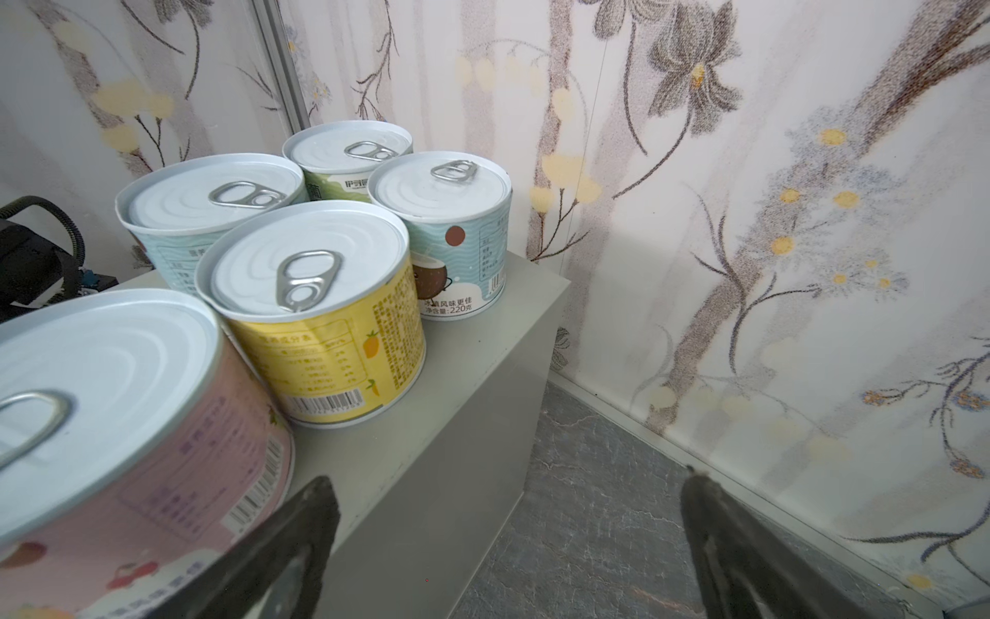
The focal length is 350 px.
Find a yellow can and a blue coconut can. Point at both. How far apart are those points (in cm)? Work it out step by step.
Yellow can: at (307, 280), depth: about 12.7 cm
Blue coconut can: at (448, 192), depth: about 18.3 cm
Difference in the image plane: about 6.2 cm
Depth difference = 18.3 - 12.7 = 5.6 cm
Total distance = sqrt(difference in the image plane^2 + depth difference^2) = sqrt(6.2^2 + 5.6^2) = 8.4 cm
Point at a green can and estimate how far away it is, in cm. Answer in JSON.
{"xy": [338, 151], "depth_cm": 21.3}
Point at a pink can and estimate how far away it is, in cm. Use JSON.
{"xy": [146, 439], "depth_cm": 8.2}
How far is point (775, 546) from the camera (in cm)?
6.9
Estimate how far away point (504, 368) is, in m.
0.192
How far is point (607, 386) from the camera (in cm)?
59.2
